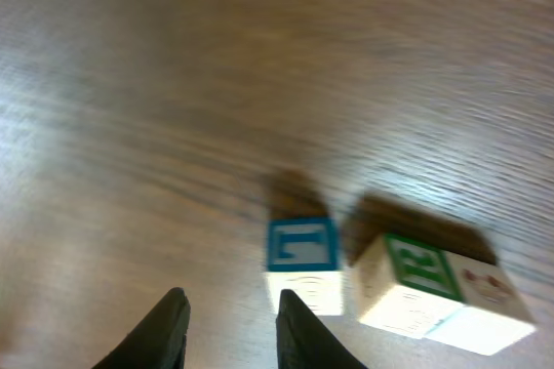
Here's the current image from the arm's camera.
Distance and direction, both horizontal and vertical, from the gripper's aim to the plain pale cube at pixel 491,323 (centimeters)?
Right by 10.3 cm, down by 3.3 cm
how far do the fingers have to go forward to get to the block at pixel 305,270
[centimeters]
~3.4 cm
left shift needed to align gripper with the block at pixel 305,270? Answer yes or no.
No
